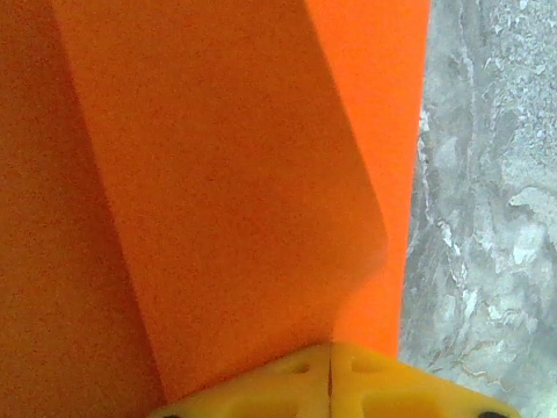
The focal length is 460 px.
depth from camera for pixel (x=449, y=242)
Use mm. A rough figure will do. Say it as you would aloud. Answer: one hundred sixteen millimetres
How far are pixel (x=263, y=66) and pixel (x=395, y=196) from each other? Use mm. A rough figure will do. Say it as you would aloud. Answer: forty-four millimetres
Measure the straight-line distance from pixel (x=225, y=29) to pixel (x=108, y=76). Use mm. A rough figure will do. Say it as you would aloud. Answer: seventeen millimetres
